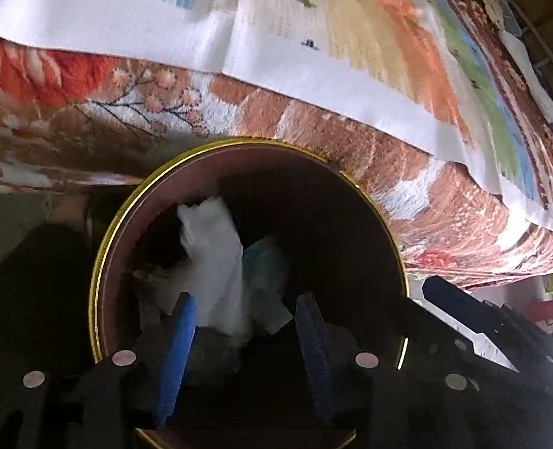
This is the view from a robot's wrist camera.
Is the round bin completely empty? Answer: No, there is some crumpled material inside it.
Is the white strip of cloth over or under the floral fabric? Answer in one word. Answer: Over
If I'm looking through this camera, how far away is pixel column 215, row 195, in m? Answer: ~0.275 m
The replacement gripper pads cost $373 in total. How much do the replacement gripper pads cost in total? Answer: $373
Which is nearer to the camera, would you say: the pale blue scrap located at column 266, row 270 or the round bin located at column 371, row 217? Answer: the round bin
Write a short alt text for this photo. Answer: A gripper reaches over a dark round bin with a gold rim beside a patterned floral cloth.
